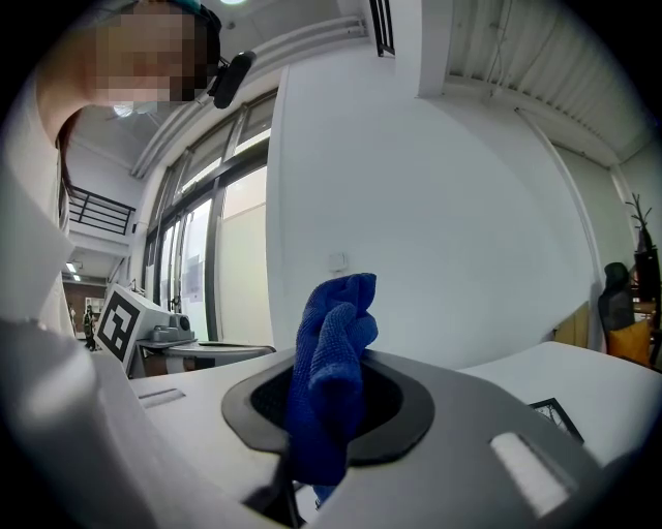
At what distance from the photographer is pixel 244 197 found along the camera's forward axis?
4.630 feet

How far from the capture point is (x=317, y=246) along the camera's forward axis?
2.425ft

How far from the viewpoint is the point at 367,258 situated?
671 millimetres

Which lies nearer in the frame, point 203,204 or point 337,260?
point 337,260

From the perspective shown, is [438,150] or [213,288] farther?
[213,288]

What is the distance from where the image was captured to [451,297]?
0.553m

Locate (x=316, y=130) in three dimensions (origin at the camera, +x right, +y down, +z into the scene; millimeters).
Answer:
(-105, -938, 862)

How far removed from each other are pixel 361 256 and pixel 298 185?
0.546 m

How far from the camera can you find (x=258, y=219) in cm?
130.5

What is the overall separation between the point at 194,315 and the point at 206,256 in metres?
0.692

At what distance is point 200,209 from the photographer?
5.186 ft

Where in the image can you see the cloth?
[331,362]

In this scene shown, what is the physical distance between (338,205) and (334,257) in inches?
10.72

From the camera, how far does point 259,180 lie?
139.9 centimetres

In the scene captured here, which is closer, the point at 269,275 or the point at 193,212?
the point at 269,275

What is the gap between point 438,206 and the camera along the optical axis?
0.619 meters

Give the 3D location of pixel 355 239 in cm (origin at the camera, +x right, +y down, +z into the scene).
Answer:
(10.9, -13.1, 69.8)

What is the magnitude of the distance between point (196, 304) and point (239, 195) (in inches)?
50.35
